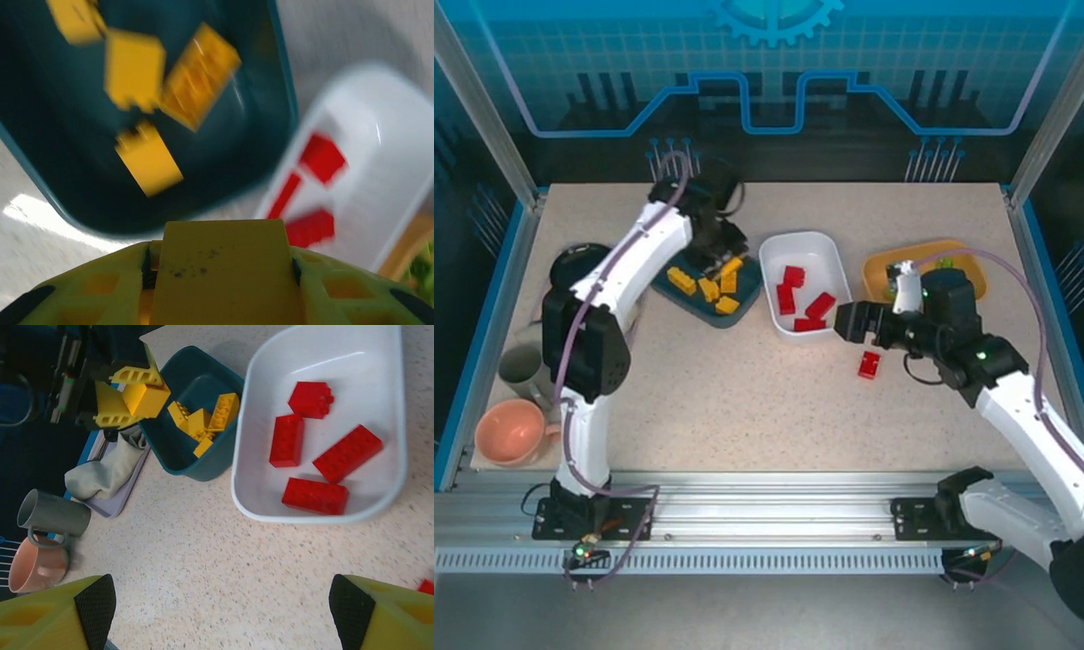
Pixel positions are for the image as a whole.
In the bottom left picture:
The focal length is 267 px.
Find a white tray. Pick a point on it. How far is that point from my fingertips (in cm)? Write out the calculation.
Where the fingertips would meet: at (222, 588), depth ≈ 9.3 cm
White tray: at (248, 459), depth ≈ 31.9 cm
Forward = object depth − fingertip depth = 31.9 − 9.3 = 22.6 cm
Right of the fingertips ≈ 3.5 cm
Down from the fingertips ≈ -7.1 cm
Straight-line distance = √(forward² + right² + down²) = √(22.6² + 3.5² + (-7.1)²) = 23.9 cm
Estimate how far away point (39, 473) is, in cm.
69.0
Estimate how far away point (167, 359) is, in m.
0.627
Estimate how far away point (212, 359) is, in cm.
41.0
